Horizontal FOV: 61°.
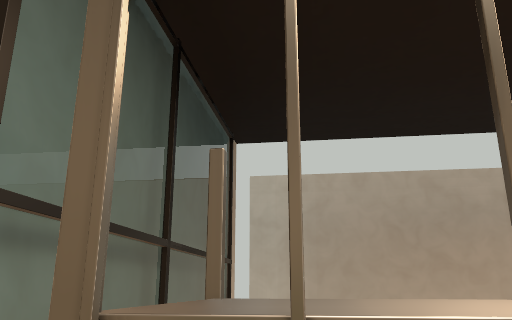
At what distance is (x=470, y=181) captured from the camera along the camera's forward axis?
7.292 m

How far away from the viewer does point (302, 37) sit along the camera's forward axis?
349.0 centimetres

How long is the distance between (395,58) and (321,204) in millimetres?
4076

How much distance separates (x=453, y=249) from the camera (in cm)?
703.7

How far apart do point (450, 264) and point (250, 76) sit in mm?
4907

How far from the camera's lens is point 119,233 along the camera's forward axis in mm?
2069

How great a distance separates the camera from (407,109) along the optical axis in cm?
490.2

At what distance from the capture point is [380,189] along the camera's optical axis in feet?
24.490

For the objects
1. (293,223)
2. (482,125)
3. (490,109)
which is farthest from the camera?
(482,125)

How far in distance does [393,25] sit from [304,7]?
735mm

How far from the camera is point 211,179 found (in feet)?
3.273

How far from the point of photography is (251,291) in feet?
23.946

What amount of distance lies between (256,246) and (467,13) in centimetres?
523.5

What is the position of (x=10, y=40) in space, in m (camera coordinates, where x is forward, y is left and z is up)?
(1.371, 0.769, 0.374)

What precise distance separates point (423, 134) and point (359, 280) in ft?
8.964

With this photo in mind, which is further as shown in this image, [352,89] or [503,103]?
[352,89]

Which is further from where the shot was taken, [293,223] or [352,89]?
[352,89]

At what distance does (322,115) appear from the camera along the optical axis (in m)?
5.074

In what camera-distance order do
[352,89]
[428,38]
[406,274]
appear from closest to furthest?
[428,38], [352,89], [406,274]

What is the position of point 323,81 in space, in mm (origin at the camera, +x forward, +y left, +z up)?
(4236, -653, 760)

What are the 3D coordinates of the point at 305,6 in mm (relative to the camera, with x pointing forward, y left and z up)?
(3104, -351, 1089)

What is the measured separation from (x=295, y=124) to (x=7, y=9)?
132.6cm
